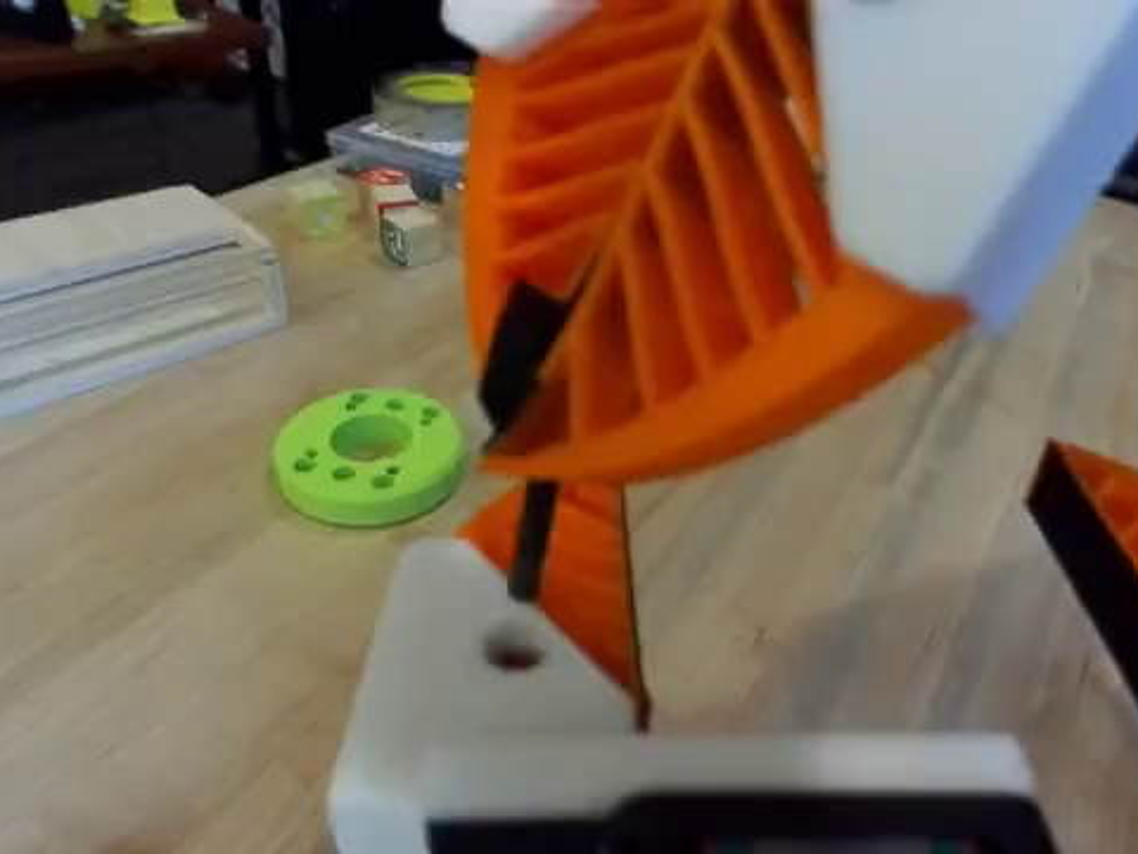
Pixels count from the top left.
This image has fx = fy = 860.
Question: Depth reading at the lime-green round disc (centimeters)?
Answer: 43.6 cm

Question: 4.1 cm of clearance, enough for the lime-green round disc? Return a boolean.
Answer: false

